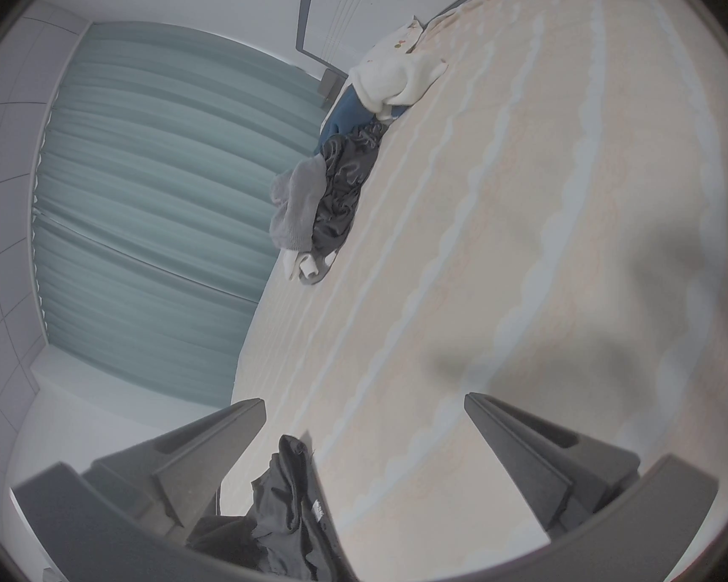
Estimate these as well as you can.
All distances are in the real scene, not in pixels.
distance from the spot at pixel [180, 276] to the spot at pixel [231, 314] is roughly 20.9 in
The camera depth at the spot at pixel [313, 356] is 11.7 in.
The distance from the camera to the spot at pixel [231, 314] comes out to 66.7 in.
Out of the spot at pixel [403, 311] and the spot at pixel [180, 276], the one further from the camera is the spot at pixel [180, 276].
